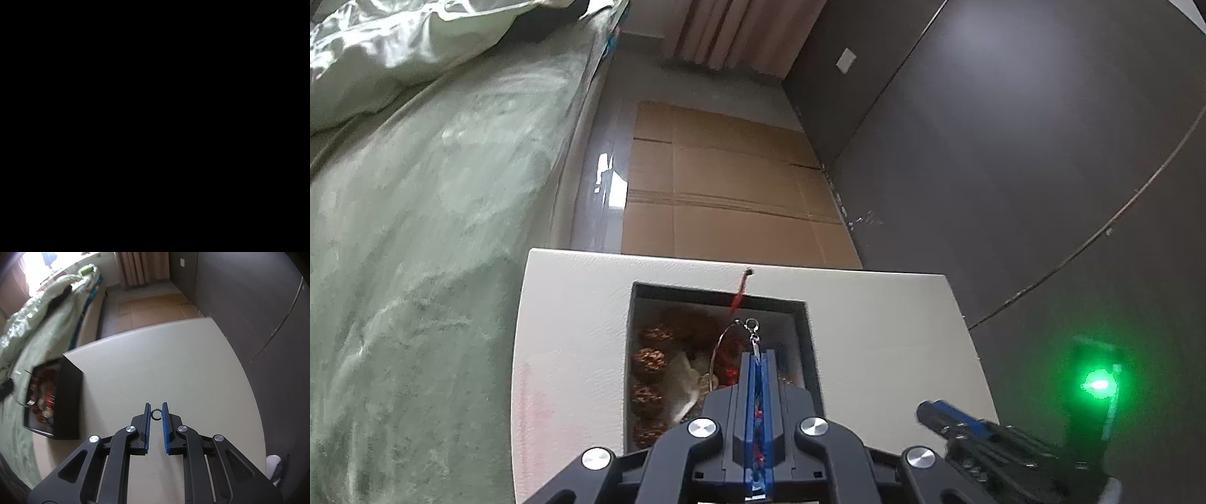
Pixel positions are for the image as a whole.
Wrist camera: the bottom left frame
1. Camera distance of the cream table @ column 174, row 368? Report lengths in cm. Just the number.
17.3
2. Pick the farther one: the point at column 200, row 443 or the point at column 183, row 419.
point at column 183, row 419
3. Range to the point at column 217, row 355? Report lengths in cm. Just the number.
17.3
